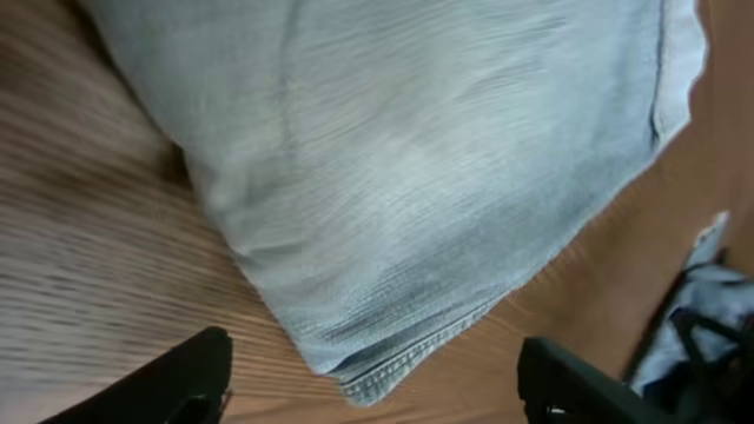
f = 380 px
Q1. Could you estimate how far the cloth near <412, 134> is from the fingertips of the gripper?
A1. 98 millimeters

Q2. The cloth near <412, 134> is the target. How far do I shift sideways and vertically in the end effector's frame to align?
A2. right by 15 millimeters, up by 30 millimeters

